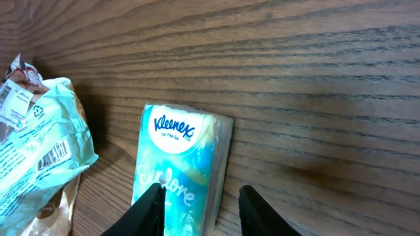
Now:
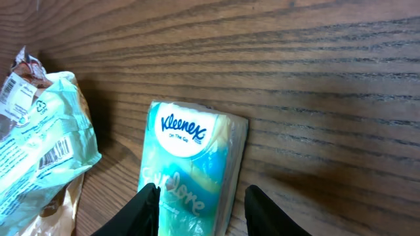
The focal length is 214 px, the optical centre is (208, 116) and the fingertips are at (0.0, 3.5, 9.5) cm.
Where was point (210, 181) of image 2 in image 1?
[199, 174]
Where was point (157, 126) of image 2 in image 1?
[150, 127]
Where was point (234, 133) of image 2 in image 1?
[220, 130]
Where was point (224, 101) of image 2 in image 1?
[211, 102]
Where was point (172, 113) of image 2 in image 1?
[164, 114]
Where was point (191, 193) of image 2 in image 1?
[183, 186]
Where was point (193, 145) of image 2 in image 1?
[183, 142]
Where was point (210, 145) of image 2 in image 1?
[198, 141]
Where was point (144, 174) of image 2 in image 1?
[139, 171]
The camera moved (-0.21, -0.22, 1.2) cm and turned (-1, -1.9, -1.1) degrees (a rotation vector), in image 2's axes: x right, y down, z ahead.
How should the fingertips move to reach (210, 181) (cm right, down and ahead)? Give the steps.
Same point in image 1: (199, 174)
Lens distortion: small
Without the rotation = (199, 174) rotated by (1, 1.9, 1.1) degrees = (205, 170)
Parallax in y = 170 - 181 = -11 px
Pixels from centre = 170 - 116 = 54 px
Depth = (focal length × move down - pixels from centre × move ahead) / parallax = (214 × (-0.22) - 54 × 1.2) / (-11) = (-47.08 - 64.8) / (-11) = -111.88 / (-11) = 10.2 cm
Right of the camera = (x - centre x) × depth / focal length = (210 - 208) × 10.2 / 214 = 0.1 cm
Down from the camera = (y - centre y) × depth / focal length = (181 - 116) × 10.2 / 214 = 3.1 cm
Offset = (right, down, depth) - fingertips = (0.1, 3.1, 10.2) - (0.0, 3.5, 9.5) = (0.1, -0.4, 0.7) cm
Between the fingers? maybe
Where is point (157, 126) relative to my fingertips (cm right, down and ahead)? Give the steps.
Same point in image 1: (150, 127)
Lens distortion: small
Without the rotation = (150, 127) rotated by (1, 1.9, 1.1) degrees = (157, 122)
Parallax in y = 122 - 126 = -4 px, too small to triangulate
Estimated depth ≈ 11.6 cm
Right of the camera = (x - centre x) × depth / focal length = (157 - 208) × 11.6 / 214 = -2.8 cm
Down from the camera = (y - centre y) × depth / focal length = (126 - 116) × 11.6 / 214 = 0.5 cm
Offset = (right, down, depth) - fingertips = (-2.8, 0.5, 11.6) - (0.0, 3.5, 9.5) = (-2.8, -3.0, 2.1) cm
Between the fingers? no
